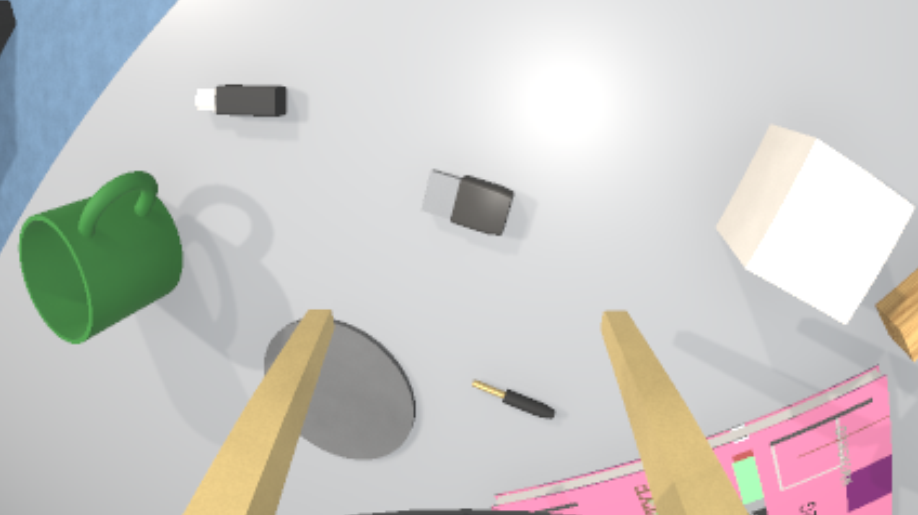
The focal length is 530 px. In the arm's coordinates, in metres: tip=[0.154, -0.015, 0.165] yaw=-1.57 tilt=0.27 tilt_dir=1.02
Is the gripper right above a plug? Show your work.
Plug: at (468, 202)
Where the gripper would land: (515, 230)
Offset right in the image ≈ -0.020 m
Offset up in the image ≈ 0.014 m
Image right, in the arm's axes = (cos(yaw), sin(yaw)) = (cos(-1.57), sin(-1.57)) = (0.001, -1.000)
Image up, in the arm's axes = (-sin(yaw), cos(yaw)) = (1.000, 0.001)
Move = offset right × image right + offset up × image up = -0.020 × (0.001, -1.000) + 0.014 × (1.000, 0.001) = (0.014, 0.020) m
Goal = tip + move = (0.154, -0.015) + (0.014, 0.020) = (0.168, 0.005) m
Length of the move = √(0.014² + 0.020²) = 0.024 m
Lined up (within 0.02 m)? 0.024 ≥ 0.02, so no
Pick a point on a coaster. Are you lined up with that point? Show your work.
Coaster: at (356, 394)
Where the gripper would land: (515, 230)
Offset right in the image ≈ -0.086 m
Offset up in the image ≈ -0.104 m
Image right, in the arm's axes = (cos(yaw), sin(yaw)) = (cos(-1.57), sin(-1.57)) = (0.001, -1.000)
Image up, in the arm's axes = (-sin(yaw), cos(yaw)) = (1.000, 0.001)
Move = offset right × image right + offset up × image up = -0.086 × (0.001, -1.000) + (-0.104) × (1.000, 0.001) = (-0.104, 0.086) m
Goal = tip + move = (0.154, -0.015) + (-0.104, 0.086) = (0.050, 0.071) m
Length of the move = √((-0.104)² + 0.086²) = 0.135 m
Lined up (within 0.02 m)? 0.135 ≥ 0.02, so no
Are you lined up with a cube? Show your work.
Cube: at (812, 221)
Where the gripper would land: (515, 230)
Offset right in the image ≈ 0.115 m
Offset up in the image ≈ 0.026 m
Image right, in the arm's axes = (cos(yaw), sin(yaw)) = (cos(-1.57), sin(-1.57)) = (0.001, -1.000)
Image up, in the arm's axes = (-sin(yaw), cos(yaw)) = (1.000, 0.001)
Move = offset right × image right + offset up × image up = 0.115 × (0.001, -1.000) + 0.026 × (1.000, 0.001) = (0.026, -0.115) m
Goal = tip + move = (0.154, -0.015) + (0.026, -0.115) = (0.180, -0.130) m
Length of the move = √(0.026² + (-0.115)²) = 0.118 m
Lined up (within 0.02 m)? 0.118 ≥ 0.02, so no
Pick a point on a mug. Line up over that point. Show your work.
Mug: at (105, 256)
Where the gripper would land: (515, 230)
Offset right in the image ≈ -0.207 m
Offset up in the image ≈ -0.015 m
Image right, in the arm's axes = (cos(yaw), sin(yaw)) = (cos(-1.57), sin(-1.57)) = (0.001, -1.000)
Image up, in the arm's axes = (-sin(yaw), cos(yaw)) = (1.000, 0.001)
Move = offset right × image right + offset up × image up = -0.207 × (0.001, -1.000) + (-0.015) × (1.000, 0.001) = (-0.015, 0.207) m
Goal = tip + move = (0.154, -0.015) + (-0.015, 0.207) = (0.139, 0.192) m
Length of the move = √((-0.015)² + 0.207²) = 0.208 m
Lined up before the move (within 0.02 m)? 0.208 ≥ 0.02, so no
